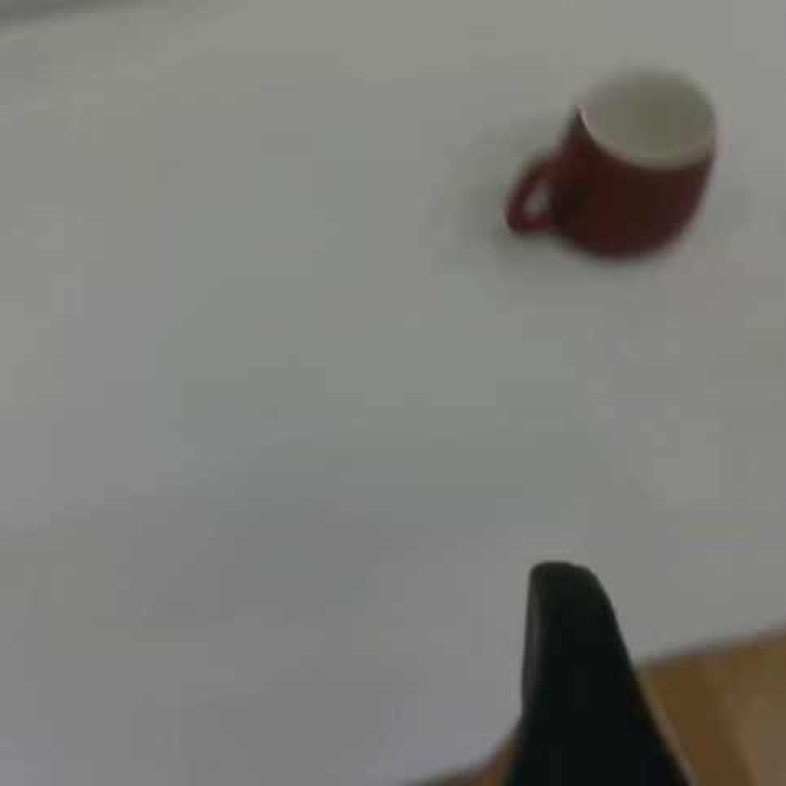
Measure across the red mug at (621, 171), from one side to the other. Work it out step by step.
True span ≈ 9.0 cm
Edge pixels: (569, 130), (685, 223)
Apparent span = √((685 - 569)² + (223 - 130)²) = 149 px
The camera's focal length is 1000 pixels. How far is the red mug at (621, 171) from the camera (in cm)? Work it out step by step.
Distance from the camera = focal length × true span / apparent span = 1000 × 9.0 / 149 = 60.4 cm
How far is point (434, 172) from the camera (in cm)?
65.4
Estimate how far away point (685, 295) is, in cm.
60.5
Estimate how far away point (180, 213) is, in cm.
63.4
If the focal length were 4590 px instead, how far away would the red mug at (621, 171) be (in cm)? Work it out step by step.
Distance from the camera = focal length × true span / apparent span = 4590 × 9.0 / 149 = 277.2 cm
